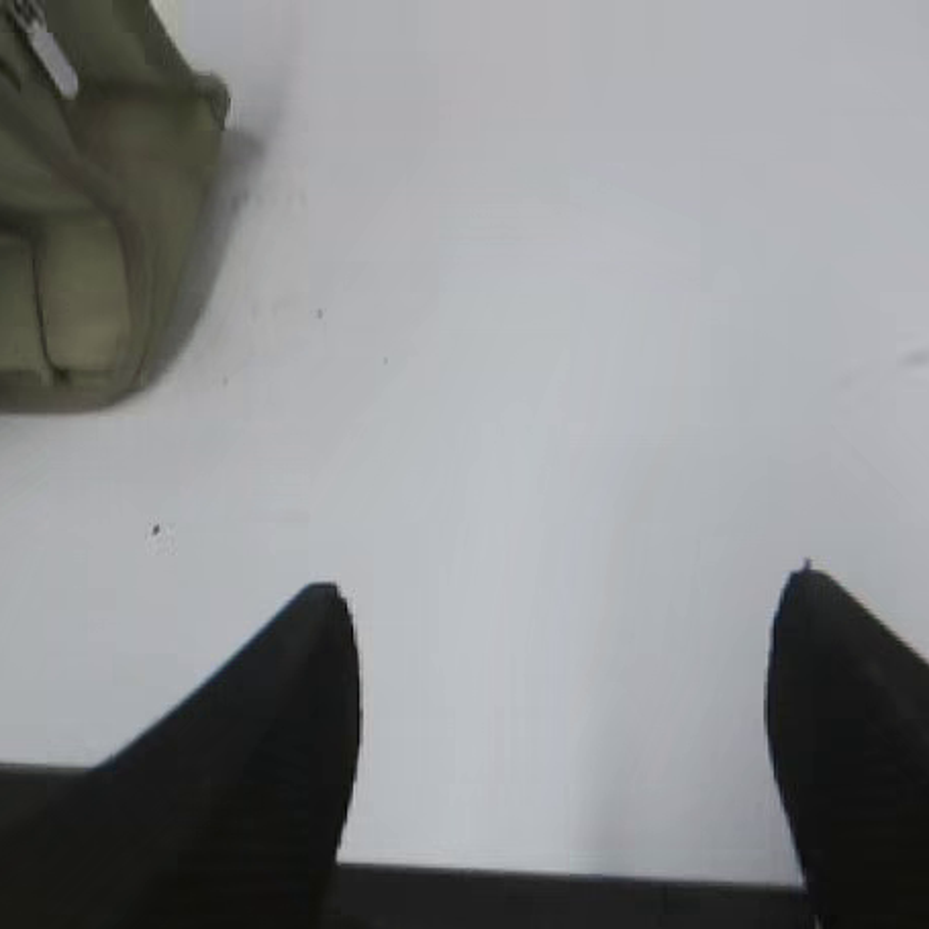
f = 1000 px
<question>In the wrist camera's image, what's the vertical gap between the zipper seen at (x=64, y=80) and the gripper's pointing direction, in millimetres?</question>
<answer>up 50</answer>
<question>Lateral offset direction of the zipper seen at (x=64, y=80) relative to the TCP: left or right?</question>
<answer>left</answer>
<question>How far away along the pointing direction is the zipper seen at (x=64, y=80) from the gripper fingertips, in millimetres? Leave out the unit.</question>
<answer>225</answer>
